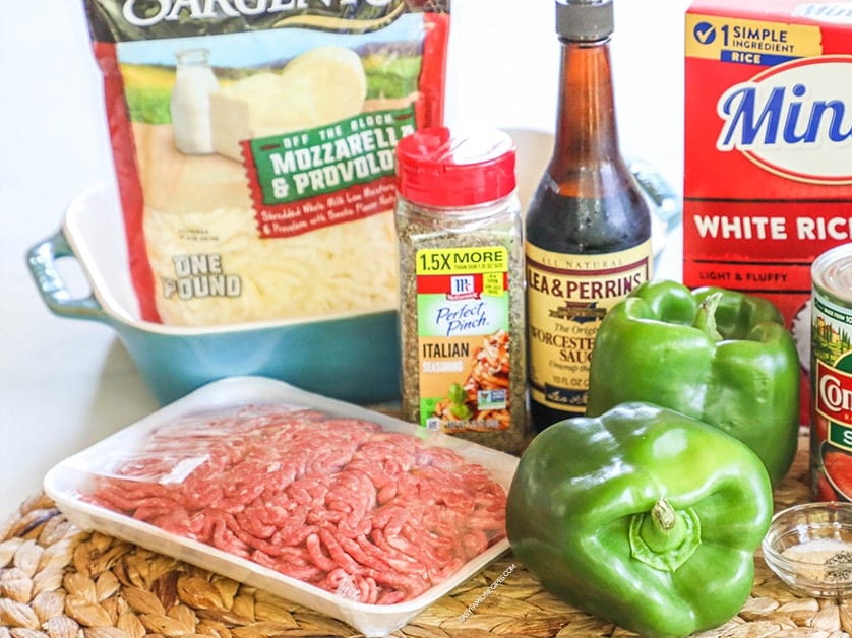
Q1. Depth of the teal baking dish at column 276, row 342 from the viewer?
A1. 113.8 cm.

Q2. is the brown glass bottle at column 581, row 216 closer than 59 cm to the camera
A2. No.

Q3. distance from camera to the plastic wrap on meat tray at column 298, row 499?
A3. 103.1 cm.

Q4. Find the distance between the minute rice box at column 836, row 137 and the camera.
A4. 108.1 cm.

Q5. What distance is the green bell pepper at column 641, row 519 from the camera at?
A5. 97.9 cm.

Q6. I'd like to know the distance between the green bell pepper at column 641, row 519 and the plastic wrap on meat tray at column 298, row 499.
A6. 15.8 cm.

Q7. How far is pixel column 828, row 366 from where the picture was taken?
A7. 103.8 cm.

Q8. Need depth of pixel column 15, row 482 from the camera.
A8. 114.0 cm.

